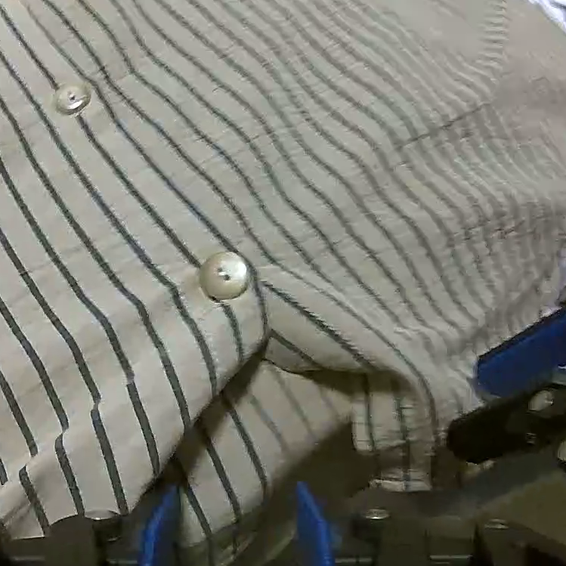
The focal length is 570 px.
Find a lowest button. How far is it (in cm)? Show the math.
Position in the image: (226, 275)
Opposite edges: (203, 291), (246, 262)
Apparent span = √((246 − 203)² + (291 − 262)²) = 52 px
Real span ≈ 1.9 cm
Depth = focal length × real span ÷ apparent span = 570 × 1.9 ÷ 52 = 20.8 cm
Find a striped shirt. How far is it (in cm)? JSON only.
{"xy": [101, 171], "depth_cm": 20.9}
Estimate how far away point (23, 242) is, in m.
0.190
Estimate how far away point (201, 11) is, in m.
0.259
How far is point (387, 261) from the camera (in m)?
0.223
